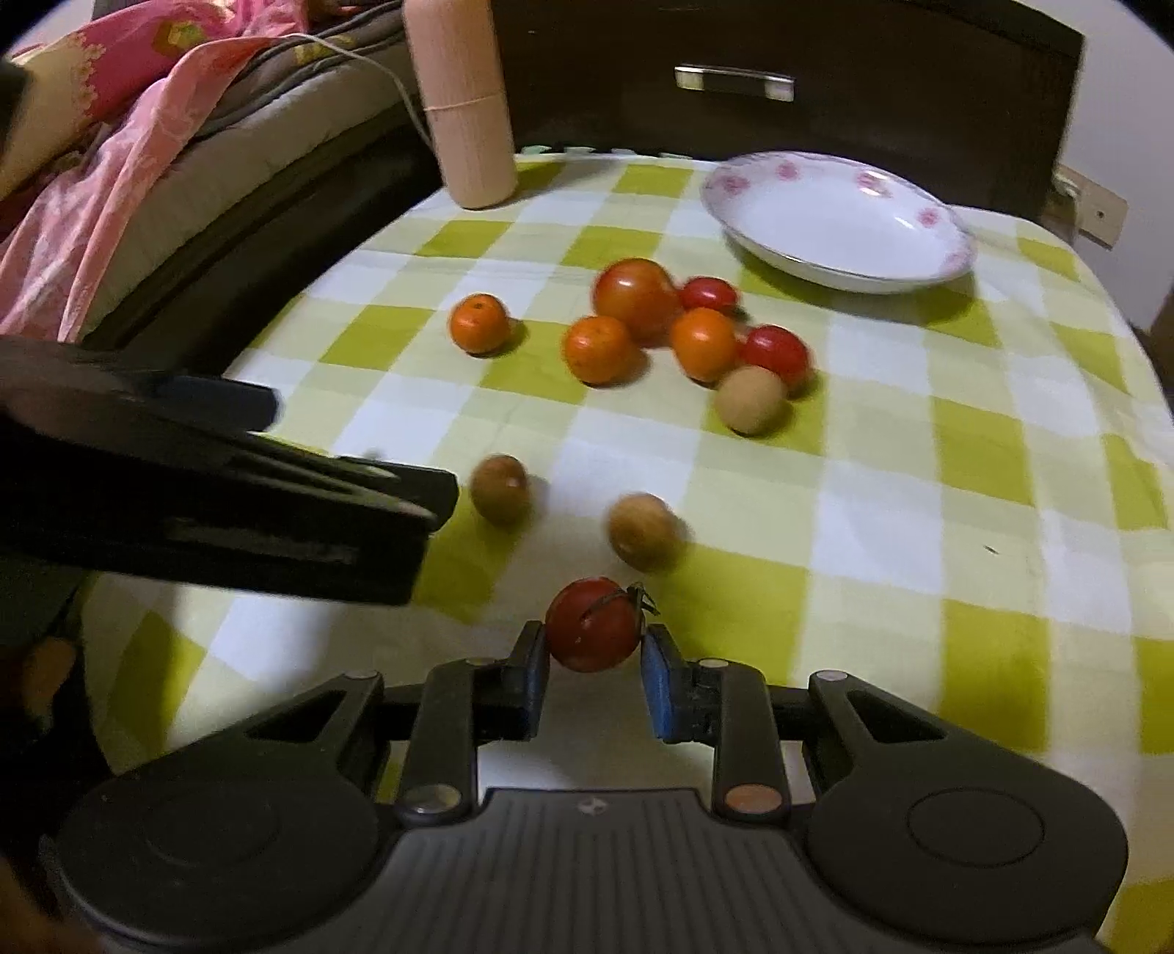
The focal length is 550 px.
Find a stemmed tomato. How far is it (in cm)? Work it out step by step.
Pixel: (593, 624)
Opposite edges: (586, 578), (604, 670)
Apparent size = sqrt((604 - 586)^2 + (670 - 578)^2) = 94 px
Real size ≈ 2.5 cm
Distance = focal length * real size / apparent size = 550 * 2.5 / 94 = 14.6 cm
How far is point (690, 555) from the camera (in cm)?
20.4
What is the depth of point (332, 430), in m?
0.255
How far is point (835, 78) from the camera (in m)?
0.291
